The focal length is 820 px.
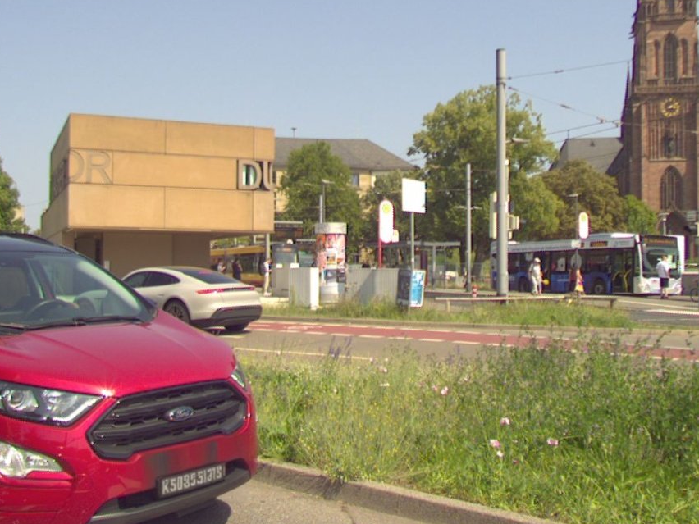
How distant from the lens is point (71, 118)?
3380cm

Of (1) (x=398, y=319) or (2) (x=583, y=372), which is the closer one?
(2) (x=583, y=372)

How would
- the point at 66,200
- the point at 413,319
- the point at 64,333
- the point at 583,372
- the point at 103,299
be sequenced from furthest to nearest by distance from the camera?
the point at 66,200, the point at 413,319, the point at 583,372, the point at 103,299, the point at 64,333

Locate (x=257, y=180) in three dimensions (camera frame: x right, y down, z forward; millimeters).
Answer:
(-4261, -3599, 37137)

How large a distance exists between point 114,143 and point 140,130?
48.7 inches

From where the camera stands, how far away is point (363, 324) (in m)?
19.7

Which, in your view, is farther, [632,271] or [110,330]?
[632,271]

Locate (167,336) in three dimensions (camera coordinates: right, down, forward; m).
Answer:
(-0.95, 0.37, 4.20)

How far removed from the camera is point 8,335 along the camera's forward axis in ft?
12.8

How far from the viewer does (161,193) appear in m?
35.3

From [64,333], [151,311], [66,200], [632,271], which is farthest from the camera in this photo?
[632,271]

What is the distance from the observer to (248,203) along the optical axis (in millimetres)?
36900

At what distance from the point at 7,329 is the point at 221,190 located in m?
32.7

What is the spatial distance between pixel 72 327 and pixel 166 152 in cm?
3243

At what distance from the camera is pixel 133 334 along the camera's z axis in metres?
4.15

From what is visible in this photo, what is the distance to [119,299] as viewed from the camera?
5.05 metres

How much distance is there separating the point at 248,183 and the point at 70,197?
7.82 metres

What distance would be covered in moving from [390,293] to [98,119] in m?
18.6

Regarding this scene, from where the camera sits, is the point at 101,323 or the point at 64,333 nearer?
the point at 64,333

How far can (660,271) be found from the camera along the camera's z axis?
35362mm

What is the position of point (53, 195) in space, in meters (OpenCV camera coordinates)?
(-15.55, -3.37, 42.15)

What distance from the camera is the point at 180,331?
448 cm

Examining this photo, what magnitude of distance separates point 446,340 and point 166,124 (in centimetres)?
2306
